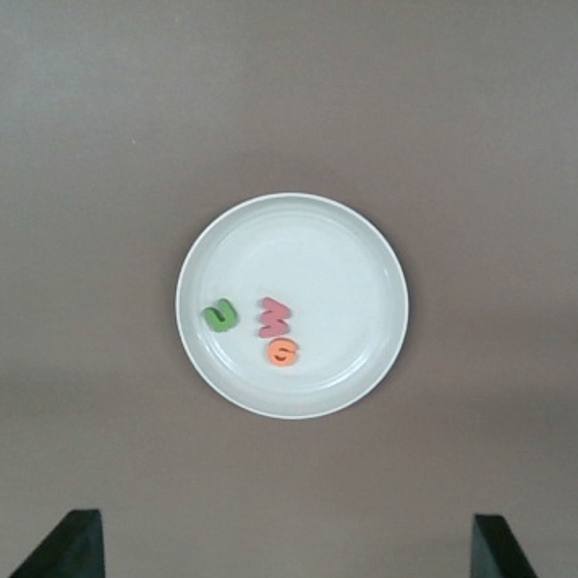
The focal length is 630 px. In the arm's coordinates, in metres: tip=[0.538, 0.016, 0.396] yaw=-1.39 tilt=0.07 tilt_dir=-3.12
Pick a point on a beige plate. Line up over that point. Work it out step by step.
Beige plate: at (314, 258)
Where the gripper would land: (322, 284)
Error right in the picture ~ -0.007 m
Error up in the picture ~ 0.023 m
Picture right, in the arm's axes = (cos(yaw), sin(yaw)) = (cos(-1.39), sin(-1.39)) = (0.180, -0.984)
Picture up, in the arm's axes = (-sin(yaw), cos(yaw)) = (0.984, 0.180)
Move = error right * picture right + error up * picture up = -0.007 * (0.180, -0.984) + 0.023 * (0.984, 0.180) = (0.021, 0.011) m
Target = tip + move = (0.538, 0.016) + (0.021, 0.011) = (0.559, 0.027) m
Length of the move = sqrt(0.021**2 + 0.011**2) = 0.024 m
Lined up already (within 0.02 m)? 0.024 >= 0.02, so no
